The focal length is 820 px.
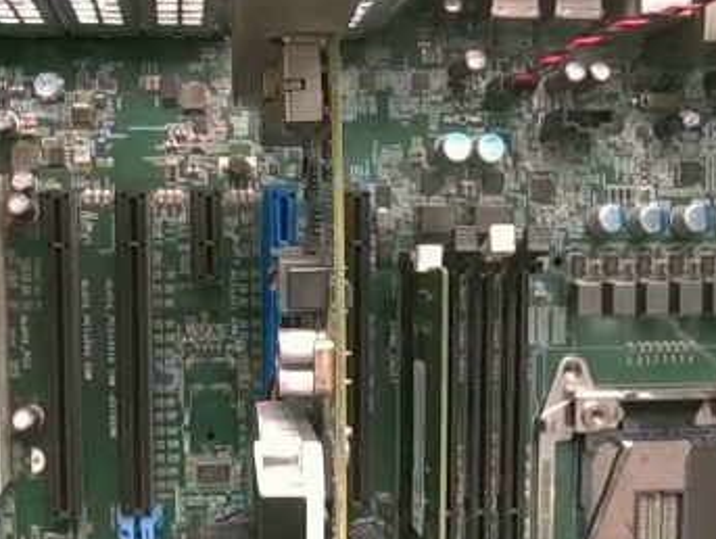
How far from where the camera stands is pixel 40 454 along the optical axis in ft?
0.72

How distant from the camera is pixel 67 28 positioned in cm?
21.2

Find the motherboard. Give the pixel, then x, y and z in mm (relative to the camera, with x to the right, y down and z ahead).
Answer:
[197,418], at (-46, 43, 229)

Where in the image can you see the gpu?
(291,489)

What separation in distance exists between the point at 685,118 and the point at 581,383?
0.08m

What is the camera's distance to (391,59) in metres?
0.24

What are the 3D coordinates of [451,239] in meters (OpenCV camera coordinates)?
(0.025, -0.008, 0.229)

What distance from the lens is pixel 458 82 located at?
0.24m

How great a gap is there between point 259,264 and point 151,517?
0.08m

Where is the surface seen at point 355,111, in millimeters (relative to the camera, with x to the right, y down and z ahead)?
(-1, -45, 237)

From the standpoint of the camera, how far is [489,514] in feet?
0.80

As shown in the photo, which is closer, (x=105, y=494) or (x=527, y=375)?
(x=105, y=494)

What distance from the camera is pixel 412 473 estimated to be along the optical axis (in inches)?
9.35

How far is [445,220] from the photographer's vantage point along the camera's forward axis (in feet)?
0.78

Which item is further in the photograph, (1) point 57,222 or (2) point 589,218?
(2) point 589,218

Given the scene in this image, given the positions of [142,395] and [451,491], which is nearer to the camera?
[142,395]

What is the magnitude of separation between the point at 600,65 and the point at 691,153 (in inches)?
1.72

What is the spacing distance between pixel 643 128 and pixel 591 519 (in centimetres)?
11.6

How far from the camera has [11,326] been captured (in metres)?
0.22
